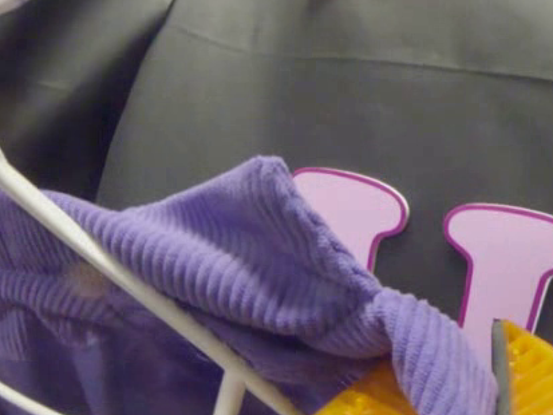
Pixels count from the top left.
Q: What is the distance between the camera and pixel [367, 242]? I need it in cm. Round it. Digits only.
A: 42
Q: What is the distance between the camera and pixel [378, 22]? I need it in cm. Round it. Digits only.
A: 43
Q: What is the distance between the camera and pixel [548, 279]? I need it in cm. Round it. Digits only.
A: 30
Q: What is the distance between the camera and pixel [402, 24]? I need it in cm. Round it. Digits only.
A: 41
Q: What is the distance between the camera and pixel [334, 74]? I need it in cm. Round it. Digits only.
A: 45
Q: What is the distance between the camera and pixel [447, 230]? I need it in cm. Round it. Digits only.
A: 36
